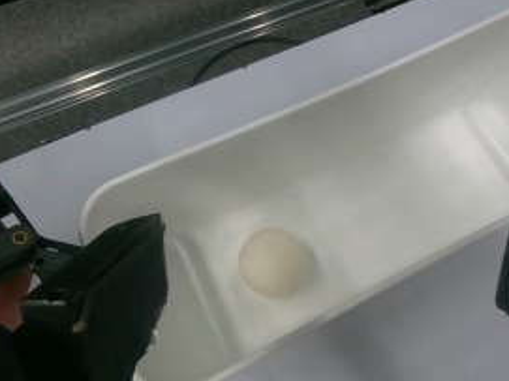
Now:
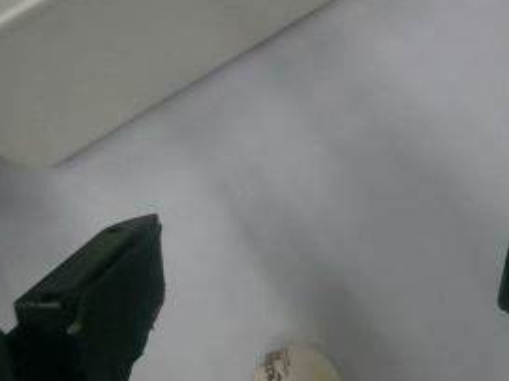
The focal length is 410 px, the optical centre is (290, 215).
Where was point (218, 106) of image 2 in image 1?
[361, 328]
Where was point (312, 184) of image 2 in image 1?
out of view
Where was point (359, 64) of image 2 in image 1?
[484, 304]
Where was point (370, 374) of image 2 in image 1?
out of view
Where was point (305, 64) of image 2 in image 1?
[437, 298]
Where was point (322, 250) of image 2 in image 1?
out of view
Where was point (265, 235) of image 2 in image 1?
out of view
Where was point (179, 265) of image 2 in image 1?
out of view
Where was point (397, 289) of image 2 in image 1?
out of view
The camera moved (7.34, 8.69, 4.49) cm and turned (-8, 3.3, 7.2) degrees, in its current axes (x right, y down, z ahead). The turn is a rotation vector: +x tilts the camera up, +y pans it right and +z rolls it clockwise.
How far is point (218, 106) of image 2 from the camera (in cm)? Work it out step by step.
In image 1: (361, 328)
Lens distortion: small
Corrected for the turn = (361, 328) rotated by (8, -3.3, -7.2) degrees = (345, 260)
Parallax in y = 260 − 106 = 154 px
Pixels from centre = 260 − 215 = 45 px
Depth = (focal length × move down − pixels from centre × move ahead) / parallax = (410 × 8.69 − 45 × 4.49) / 154 = (3562.9 − 202.05) / 154 = 3360.85 / 154 = 21.8 cm
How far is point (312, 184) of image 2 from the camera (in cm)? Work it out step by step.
In image 1: out of view, so can't triangulate
Depth ≈ 20.9 cm
